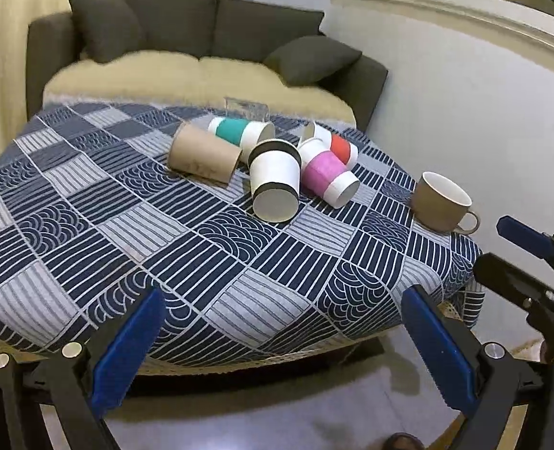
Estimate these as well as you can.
(1) i need the depth for pixel (401, 37)
Answer in centimeters. Just the number.
Solution: 90.0
(2) Which of the two, pixel (322, 246) or pixel (452, 369), is further from the camera?
Solution: pixel (322, 246)
(3) Straight-line distance, pixel (239, 63) to pixel (322, 246)? Answer in centimeters. Just the number.
Solution: 114.4
(4) distance from camera to pixel (99, 82)? Answer in centimeters. Just the number.
Solution: 71.5
(5) Is pixel (152, 431) located more distant from the camera compared to pixel (456, 350)? Answer yes or no.
Solution: yes
(6) Estimate, in the real 3D scene, the distance from pixel (456, 350) to pixel (152, 431). Answer in centimeters. Just the number.
Solution: 60.3
(7) Find the depth of pixel (239, 63). Answer in centimeters. Just the number.
Solution: 118.3
(8) How far do you reckon pixel (452, 369) is from pixel (99, 82)? Answer in centimeters. Just the number.
Solution: 100.4
